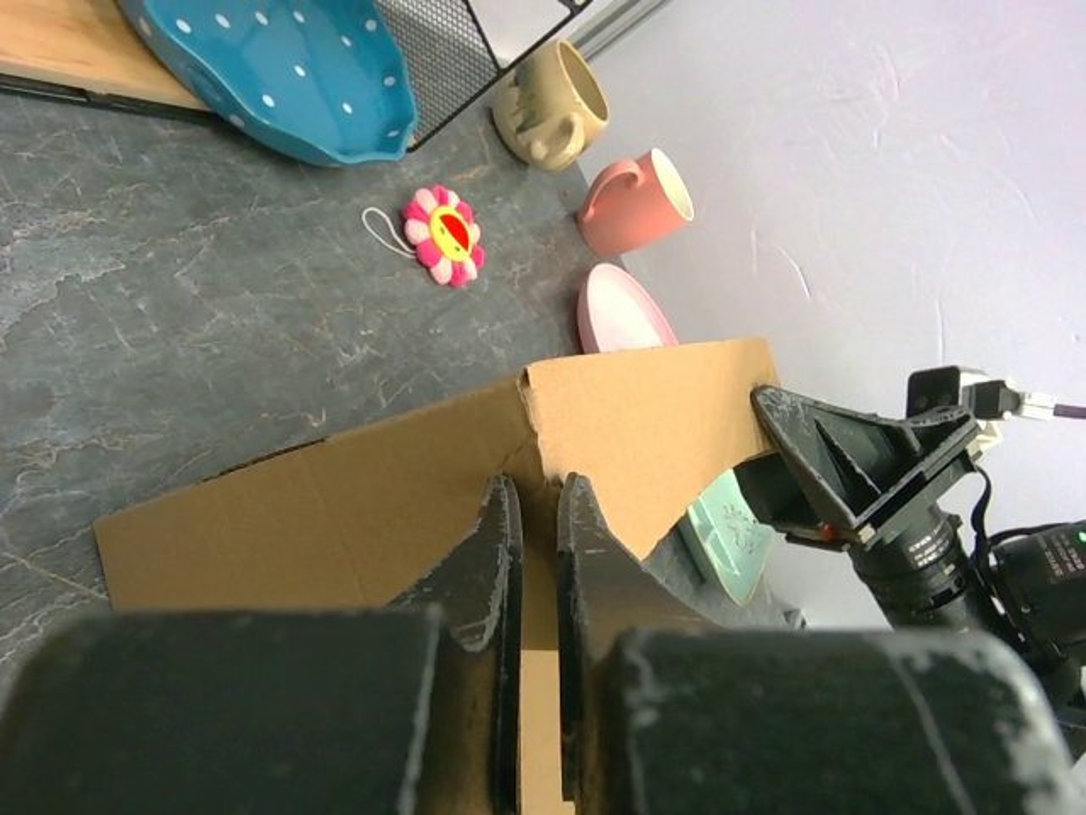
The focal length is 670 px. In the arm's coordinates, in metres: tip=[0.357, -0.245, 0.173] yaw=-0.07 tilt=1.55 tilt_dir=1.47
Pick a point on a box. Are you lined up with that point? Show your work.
Box: pixel (333, 522)
Where the gripper would land, going straight down: (545, 492)
Error right in the picture ≈ -0.015 m
Error up in the picture ≈ 0.006 m (as if seen from straight overhead; perspective puts the point's pixel below the landing spot)
Picture right, in the arm's axes = (cos(yaw), sin(yaw)) = (cos(-0.07), sin(-0.07)) = (0.998, -0.070)
Picture up, in the arm's axes = (-sin(yaw), cos(yaw)) = (0.070, 0.998)
Move = error right · picture right + error up · picture up = -0.015 · (0.998, -0.070) + 0.006 · (0.070, 0.998) = (-0.015, 0.007) m
New position = tip + move = (0.357, -0.245) + (-0.015, 0.007) = (0.342, -0.238) m
Distance to move = √((-0.015)² + 0.007²) = 0.017 m
Lined up (within 0.02 m)? 0.017 < 0.02, so yes
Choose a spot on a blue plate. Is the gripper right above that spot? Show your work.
Blue plate: pixel (307, 75)
Where the gripper would land, going straight down: (545, 492)
Error right in the picture ≈ -0.045 m
Error up in the picture ≈ 0.314 m
Picture right, in the arm's axes = (cos(yaw), sin(yaw)) = (cos(-0.07), sin(-0.07)) = (0.998, -0.070)
Picture up, in the arm's axes = (-sin(yaw), cos(yaw)) = (0.070, 0.998)
Move = error right · picture right + error up · picture up = -0.045 · (0.998, -0.070) + 0.314 · (0.070, 0.998) = (-0.023, 0.317) m
New position = tip + move = (0.357, -0.245) + (-0.023, 0.317) = (0.334, 0.072) m
Distance to move = √((-0.023)² + 0.317²) = 0.318 m
Lined up (within 0.02 m)? 0.318 ≥ 0.02, so no
